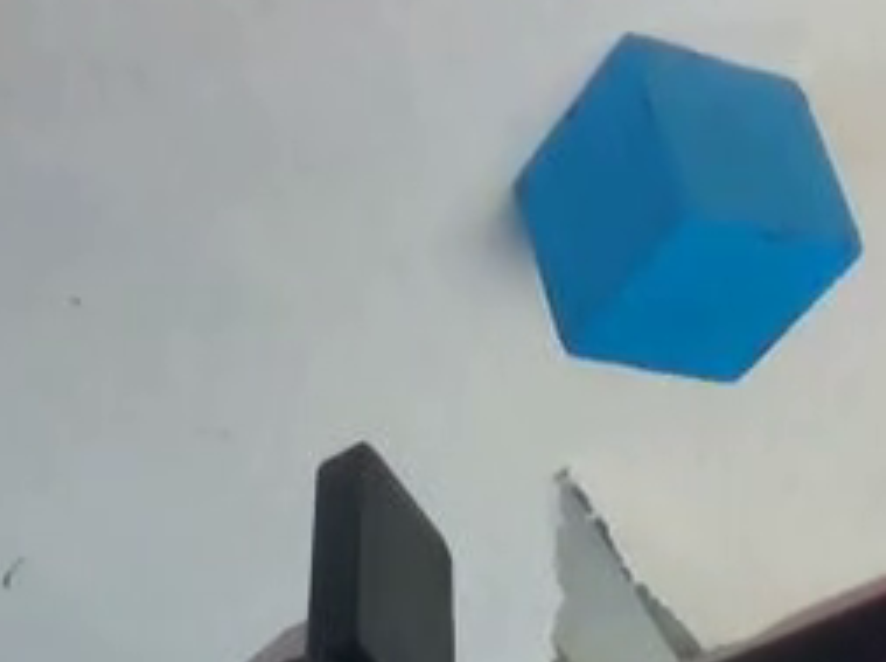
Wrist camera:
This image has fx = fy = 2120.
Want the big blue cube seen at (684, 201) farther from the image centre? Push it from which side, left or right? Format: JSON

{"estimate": "left"}

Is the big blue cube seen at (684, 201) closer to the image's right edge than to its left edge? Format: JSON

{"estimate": "yes"}

